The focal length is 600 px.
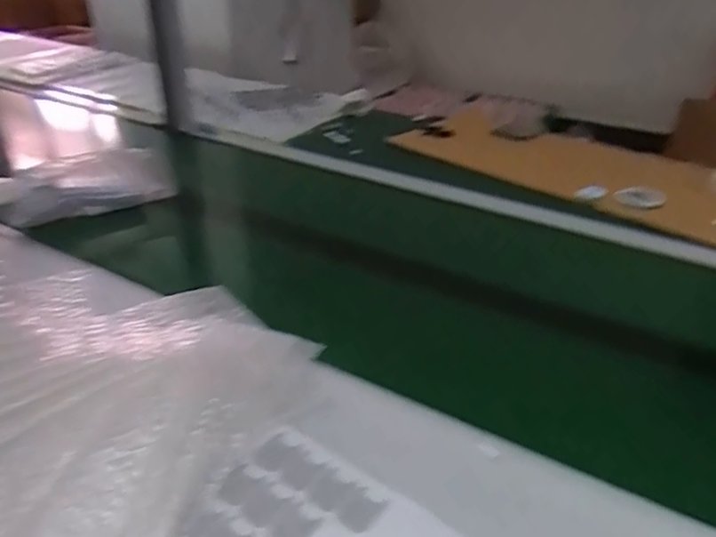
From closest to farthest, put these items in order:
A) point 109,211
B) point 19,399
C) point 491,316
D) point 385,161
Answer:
point 19,399 → point 491,316 → point 109,211 → point 385,161

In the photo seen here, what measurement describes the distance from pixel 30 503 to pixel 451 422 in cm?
30.0

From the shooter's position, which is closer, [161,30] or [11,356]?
[11,356]

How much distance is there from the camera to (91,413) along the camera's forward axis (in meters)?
0.407

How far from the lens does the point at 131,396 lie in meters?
0.420

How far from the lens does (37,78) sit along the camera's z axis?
1.409 m

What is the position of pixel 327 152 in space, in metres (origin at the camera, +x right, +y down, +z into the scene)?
(-0.053, -0.200, 1.030)

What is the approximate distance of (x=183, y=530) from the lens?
1.237ft

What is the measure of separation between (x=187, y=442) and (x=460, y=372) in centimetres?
29.3

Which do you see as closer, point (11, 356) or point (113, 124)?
point (11, 356)

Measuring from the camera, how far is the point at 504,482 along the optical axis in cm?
41.4

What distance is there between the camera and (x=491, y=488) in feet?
1.349

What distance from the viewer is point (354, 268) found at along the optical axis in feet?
2.925

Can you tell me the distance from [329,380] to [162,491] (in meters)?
0.174

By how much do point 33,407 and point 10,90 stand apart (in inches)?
47.71

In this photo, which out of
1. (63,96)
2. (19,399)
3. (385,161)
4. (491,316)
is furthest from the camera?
(63,96)

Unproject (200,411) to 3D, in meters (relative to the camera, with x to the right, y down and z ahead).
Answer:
(-0.113, 0.102, 0.427)

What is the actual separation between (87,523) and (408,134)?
0.867 m

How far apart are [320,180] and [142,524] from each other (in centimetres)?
61.4

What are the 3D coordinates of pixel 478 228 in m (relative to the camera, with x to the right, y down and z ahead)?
(0.138, -0.046, 0.688)

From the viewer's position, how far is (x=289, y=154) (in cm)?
101.7

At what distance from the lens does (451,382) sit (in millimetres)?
605

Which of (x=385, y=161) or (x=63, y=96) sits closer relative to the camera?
(x=385, y=161)
